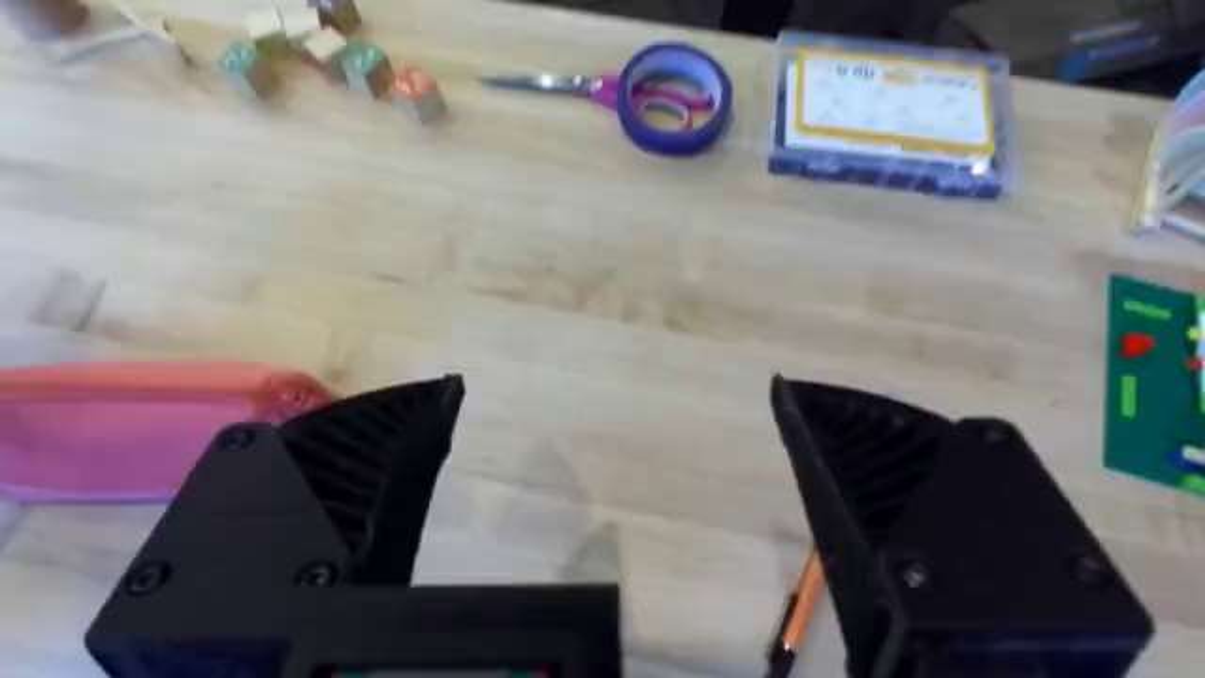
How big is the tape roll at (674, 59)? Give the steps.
True span: about 9.4 cm
Edges: (618, 99), (731, 99)
Span in the image = 731 - 618 = 113 px
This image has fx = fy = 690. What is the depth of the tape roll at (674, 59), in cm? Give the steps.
Depth = focal length * true span / span in the image = 690 * 9.4 / 113 = 57.4 cm
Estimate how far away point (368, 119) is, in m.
0.603
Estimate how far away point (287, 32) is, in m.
0.609
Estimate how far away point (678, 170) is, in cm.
58.1
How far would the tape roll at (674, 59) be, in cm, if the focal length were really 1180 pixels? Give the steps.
Depth = focal length * true span / span in the image = 1180 * 9.4 / 113 = 98.2 cm
